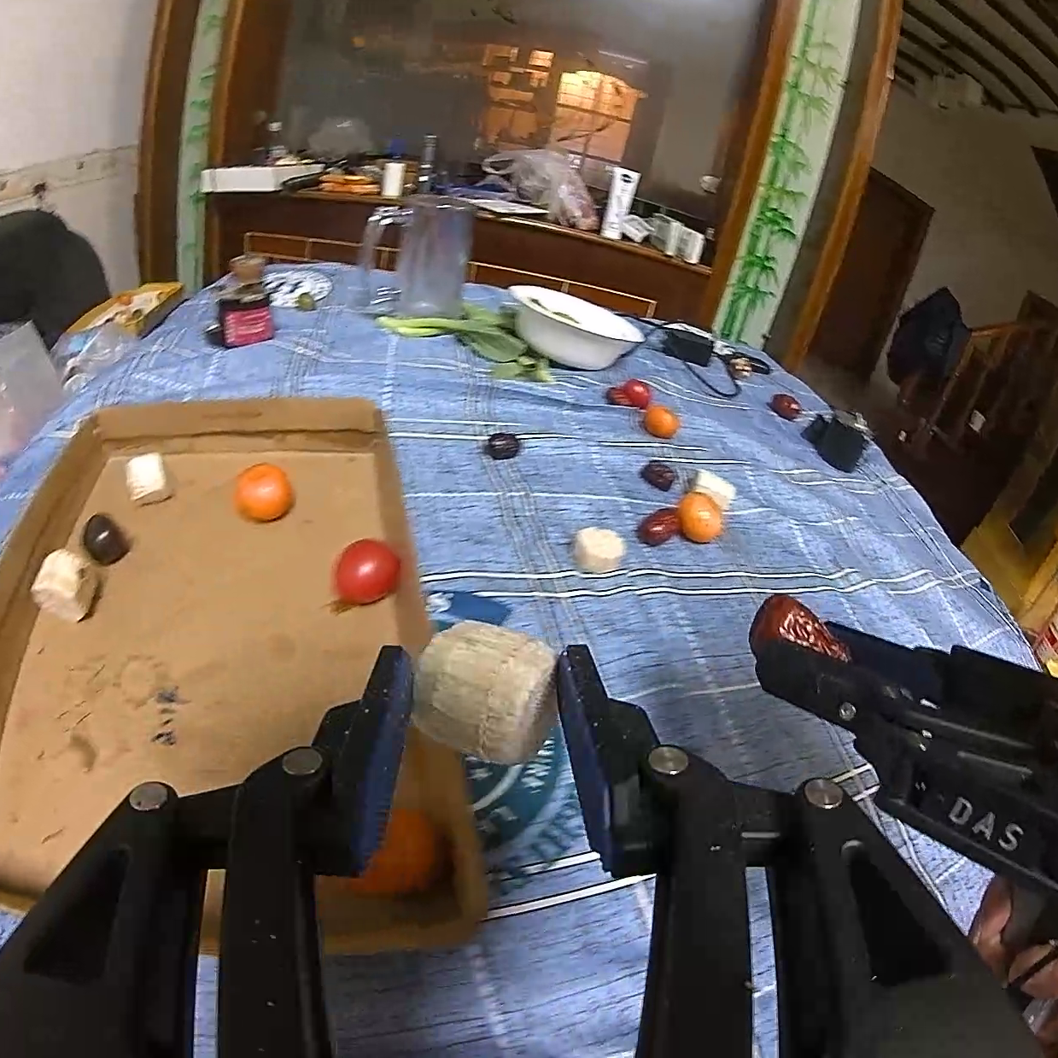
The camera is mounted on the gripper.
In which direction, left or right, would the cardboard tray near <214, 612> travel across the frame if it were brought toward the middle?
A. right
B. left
A.

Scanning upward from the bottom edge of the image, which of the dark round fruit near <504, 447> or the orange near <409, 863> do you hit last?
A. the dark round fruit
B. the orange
A.

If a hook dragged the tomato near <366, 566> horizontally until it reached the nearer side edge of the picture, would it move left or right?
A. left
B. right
A.

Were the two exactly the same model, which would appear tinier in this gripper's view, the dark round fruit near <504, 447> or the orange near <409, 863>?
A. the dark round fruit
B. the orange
A.

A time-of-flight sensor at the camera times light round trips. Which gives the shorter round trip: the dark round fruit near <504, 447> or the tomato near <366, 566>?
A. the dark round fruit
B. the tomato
B.

